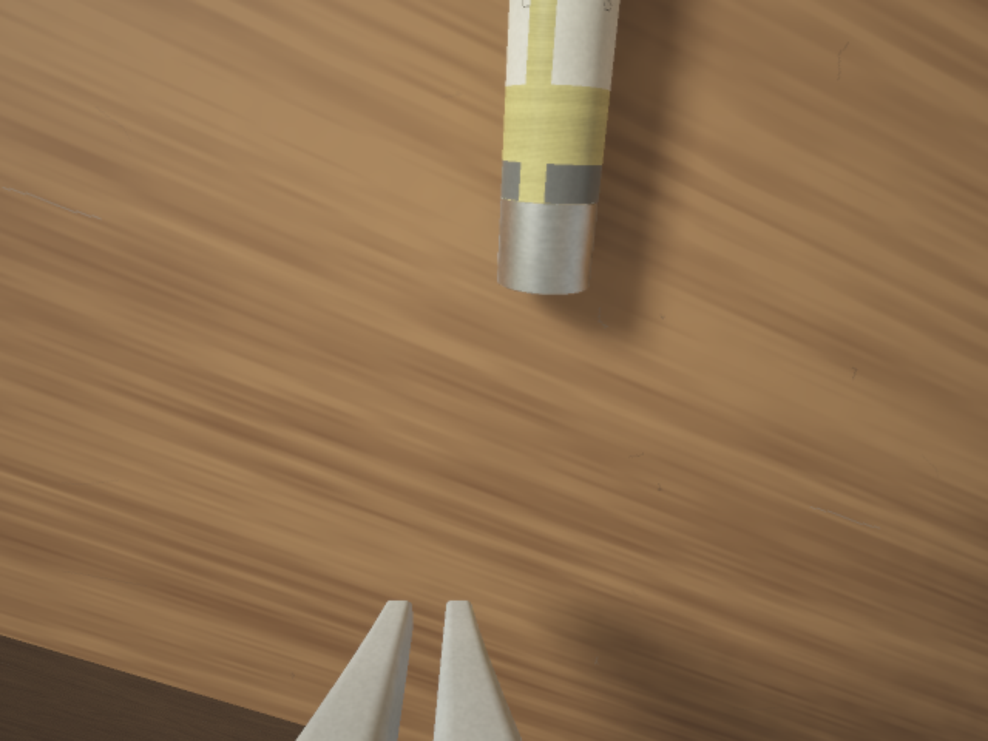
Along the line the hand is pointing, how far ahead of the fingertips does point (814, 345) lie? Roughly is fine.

3 cm from the fingertips.

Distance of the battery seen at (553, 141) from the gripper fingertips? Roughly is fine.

approx 9 cm

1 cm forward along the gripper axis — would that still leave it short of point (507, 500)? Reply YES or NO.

YES

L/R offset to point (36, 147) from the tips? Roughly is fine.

Around 8 cm to the left.

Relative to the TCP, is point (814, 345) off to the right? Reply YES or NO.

YES

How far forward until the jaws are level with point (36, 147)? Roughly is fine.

Approx. 4 cm.

